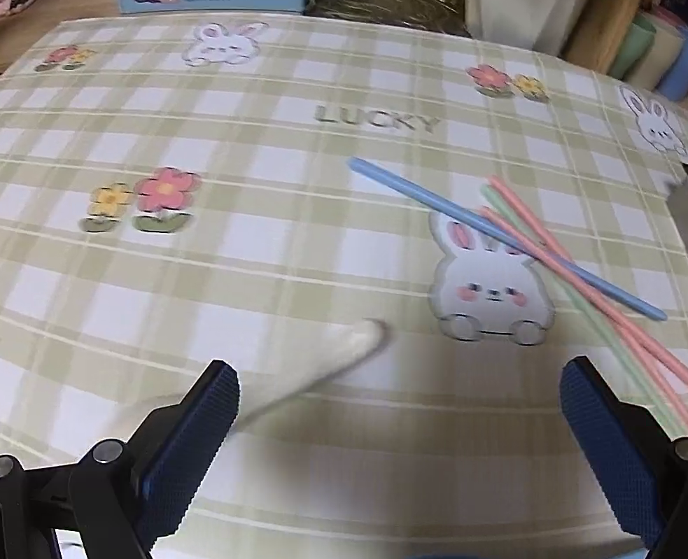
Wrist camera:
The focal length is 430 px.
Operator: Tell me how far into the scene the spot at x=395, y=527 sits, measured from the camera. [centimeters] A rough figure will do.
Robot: Close to 16 centimeters.
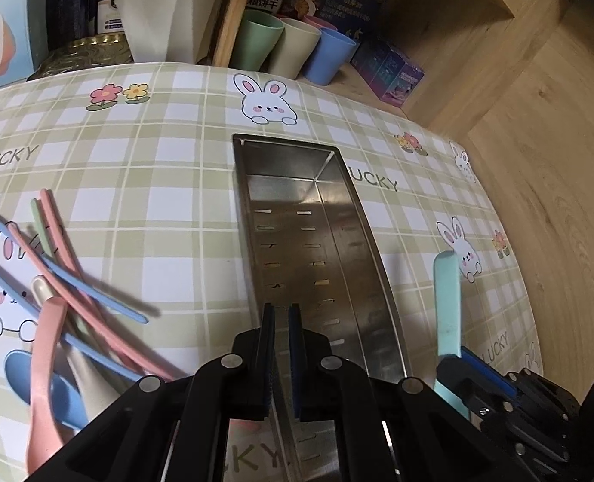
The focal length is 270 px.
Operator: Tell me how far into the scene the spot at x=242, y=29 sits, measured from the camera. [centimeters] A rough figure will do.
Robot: Close to 27 centimeters.
